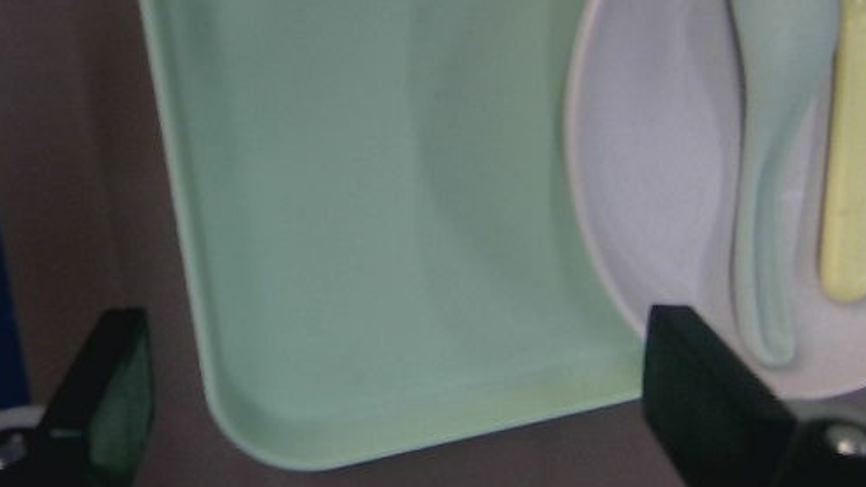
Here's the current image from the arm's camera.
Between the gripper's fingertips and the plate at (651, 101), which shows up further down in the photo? The gripper's fingertips are further down in the photo.
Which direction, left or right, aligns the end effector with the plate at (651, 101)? Hmm, right.
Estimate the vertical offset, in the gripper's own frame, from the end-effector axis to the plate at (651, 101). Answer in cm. You'd move 2.9 cm up.
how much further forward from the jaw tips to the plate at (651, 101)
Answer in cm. About 9.8 cm.
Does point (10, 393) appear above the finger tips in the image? No.
